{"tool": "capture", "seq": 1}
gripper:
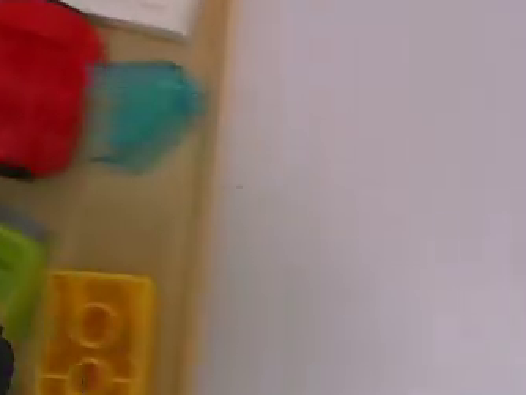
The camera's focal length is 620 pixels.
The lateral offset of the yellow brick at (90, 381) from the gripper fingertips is 6.3 centimeters to the left.
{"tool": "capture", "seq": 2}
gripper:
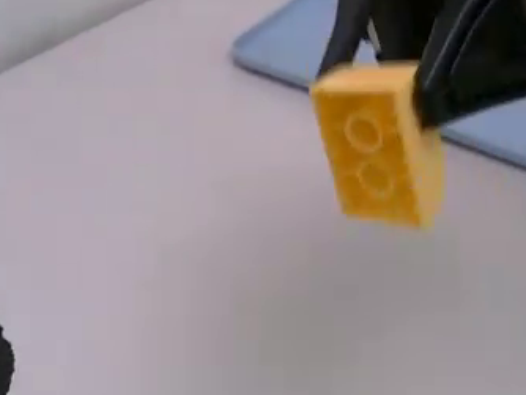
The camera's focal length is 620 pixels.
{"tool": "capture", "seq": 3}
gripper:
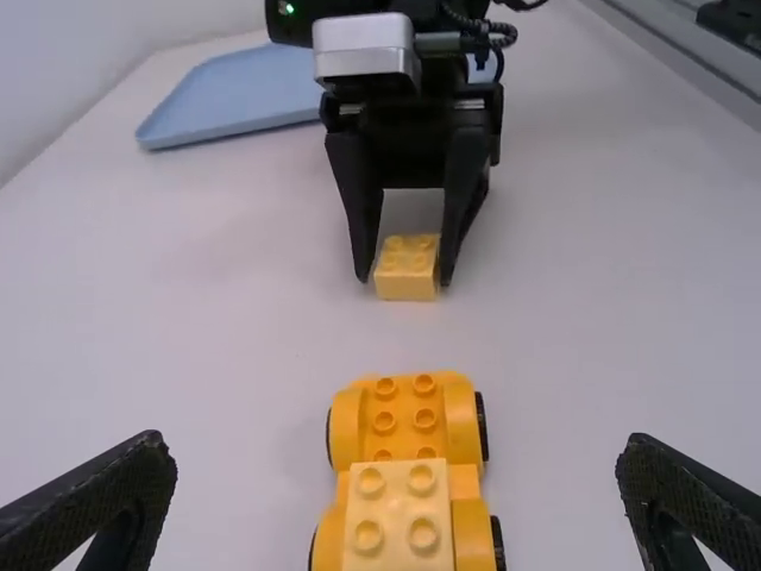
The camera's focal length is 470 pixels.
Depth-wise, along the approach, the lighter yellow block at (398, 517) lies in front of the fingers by 2.3 centimeters.
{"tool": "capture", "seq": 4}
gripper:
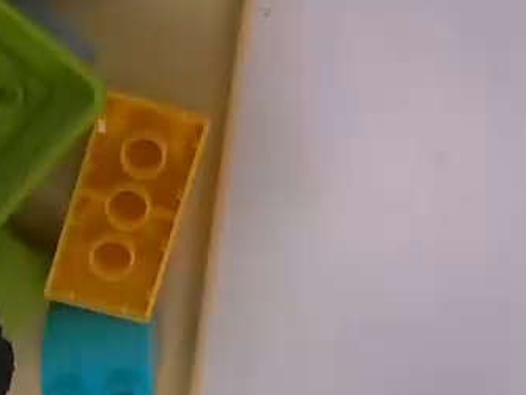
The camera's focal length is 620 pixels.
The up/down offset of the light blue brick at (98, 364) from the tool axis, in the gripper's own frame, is 7.3 centimeters down.
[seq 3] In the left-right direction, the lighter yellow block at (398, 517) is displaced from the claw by 0.2 centimeters to the right.
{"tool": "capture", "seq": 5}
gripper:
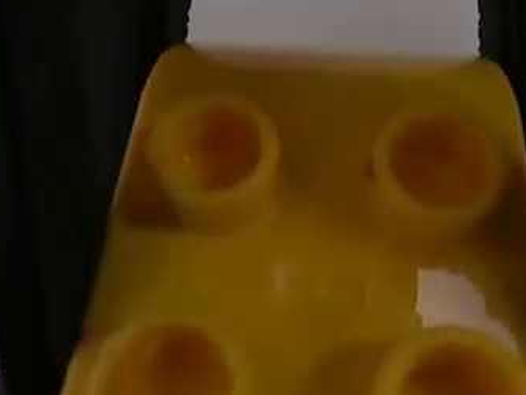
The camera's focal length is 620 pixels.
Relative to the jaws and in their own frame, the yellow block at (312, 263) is 0.1 centimeters to the right, 3.5 centimeters up and 2.4 centimeters back.
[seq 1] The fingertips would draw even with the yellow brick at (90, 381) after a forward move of 6.2 centimeters.
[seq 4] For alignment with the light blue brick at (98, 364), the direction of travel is left.
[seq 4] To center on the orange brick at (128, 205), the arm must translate left.
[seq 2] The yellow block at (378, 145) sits 17.9 centimeters from the camera.
